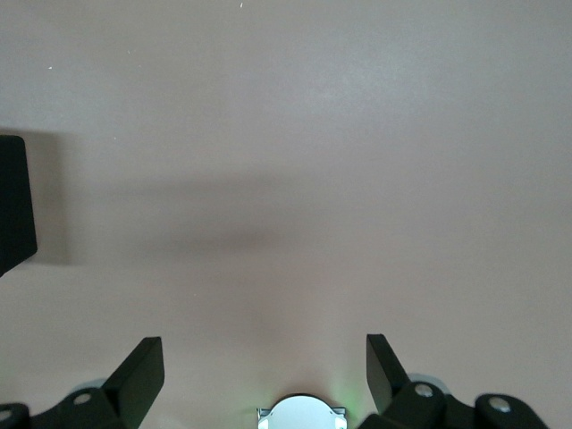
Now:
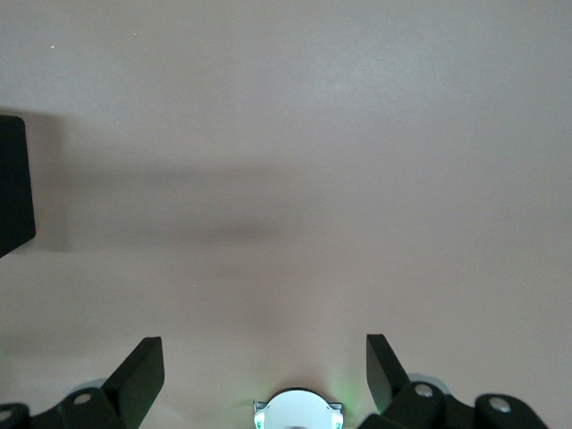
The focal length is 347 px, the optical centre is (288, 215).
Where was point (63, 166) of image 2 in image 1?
[62, 182]
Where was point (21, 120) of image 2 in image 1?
[21, 139]
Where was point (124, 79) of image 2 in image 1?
[120, 96]
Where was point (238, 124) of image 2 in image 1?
[231, 135]
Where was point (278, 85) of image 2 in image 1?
[269, 96]
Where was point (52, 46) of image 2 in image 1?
[49, 68]
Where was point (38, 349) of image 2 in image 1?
[43, 364]
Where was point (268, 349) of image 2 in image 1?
[270, 356]
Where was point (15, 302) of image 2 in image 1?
[19, 318]
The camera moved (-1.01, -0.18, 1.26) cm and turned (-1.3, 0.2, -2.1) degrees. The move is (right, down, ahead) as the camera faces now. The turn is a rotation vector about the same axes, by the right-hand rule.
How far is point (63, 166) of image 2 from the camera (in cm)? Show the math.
Match in image 1: (62, 182)
Lens distortion: small
With the camera's turn undone = (62, 182) rotated by (1.3, -0.2, 2.1) degrees = (61, 166)
Disparity in x = 61 - 63 = -2 px, too small to triangulate
Depth ≈ 61.9 cm
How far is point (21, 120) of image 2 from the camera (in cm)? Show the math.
Match in image 1: (21, 139)
Lens distortion: small
With the camera's turn undone = (21, 139) rotated by (1.3, -0.2, 2.1) degrees = (21, 121)
Disparity in y = 121 - 120 = 1 px, too small to triangulate
Depth ≈ 58.8 cm
